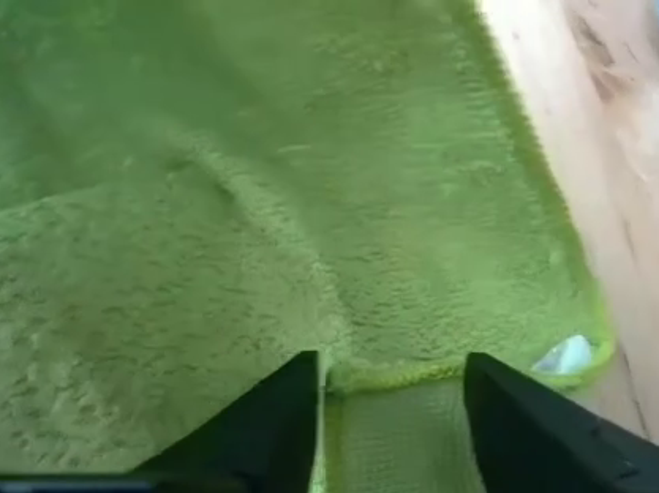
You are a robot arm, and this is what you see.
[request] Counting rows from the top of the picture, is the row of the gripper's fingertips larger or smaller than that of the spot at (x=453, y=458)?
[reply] Smaller.
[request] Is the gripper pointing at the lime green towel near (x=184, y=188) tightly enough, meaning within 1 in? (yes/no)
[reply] No.
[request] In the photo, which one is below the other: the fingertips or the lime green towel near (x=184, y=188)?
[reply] The fingertips.
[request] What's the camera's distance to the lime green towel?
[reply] 6 in.
